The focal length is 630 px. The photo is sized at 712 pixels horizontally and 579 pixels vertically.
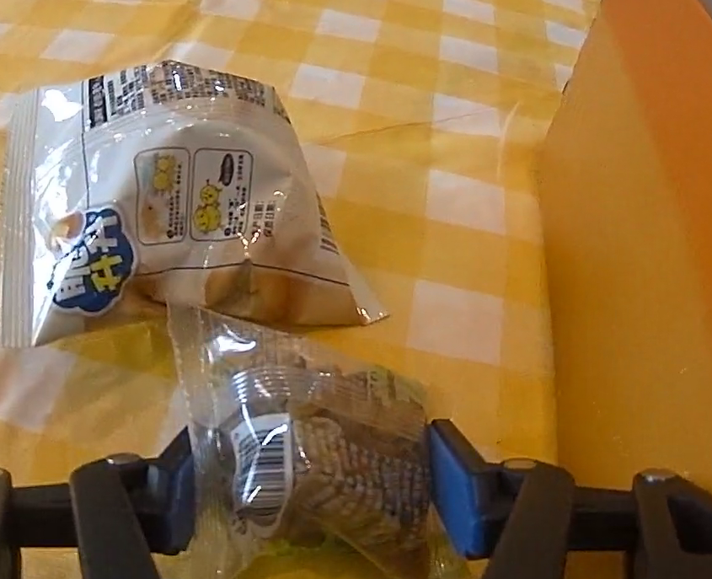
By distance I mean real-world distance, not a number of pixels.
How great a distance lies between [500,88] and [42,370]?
0.751 ft

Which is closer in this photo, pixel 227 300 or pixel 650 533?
pixel 650 533

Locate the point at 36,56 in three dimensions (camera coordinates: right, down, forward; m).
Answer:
(-0.147, -0.109, 0.252)

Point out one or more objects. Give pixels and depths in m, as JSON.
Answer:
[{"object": "white snack bag", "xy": [166, 215], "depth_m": 0.153}, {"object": "orange box", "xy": [671, 240], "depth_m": 0.128}]

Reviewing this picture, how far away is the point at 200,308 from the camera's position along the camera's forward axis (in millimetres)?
157

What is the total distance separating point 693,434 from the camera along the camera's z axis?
105 millimetres

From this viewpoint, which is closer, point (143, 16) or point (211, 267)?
point (211, 267)

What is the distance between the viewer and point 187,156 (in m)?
0.156

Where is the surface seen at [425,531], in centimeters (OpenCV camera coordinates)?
(1.4, 4.9, 12.2)

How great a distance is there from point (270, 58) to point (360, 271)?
12.4cm

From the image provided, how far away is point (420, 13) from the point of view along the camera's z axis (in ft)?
1.032

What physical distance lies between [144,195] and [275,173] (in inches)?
1.43

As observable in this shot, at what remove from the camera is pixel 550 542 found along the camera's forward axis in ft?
0.233

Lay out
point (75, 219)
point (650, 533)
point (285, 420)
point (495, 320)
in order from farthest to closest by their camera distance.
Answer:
point (495, 320) → point (75, 219) → point (285, 420) → point (650, 533)

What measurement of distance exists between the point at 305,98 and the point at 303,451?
7.04 inches

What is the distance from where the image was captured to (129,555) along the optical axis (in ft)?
0.213

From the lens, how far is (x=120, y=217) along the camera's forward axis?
147 millimetres

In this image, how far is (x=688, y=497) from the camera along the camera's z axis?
0.262ft
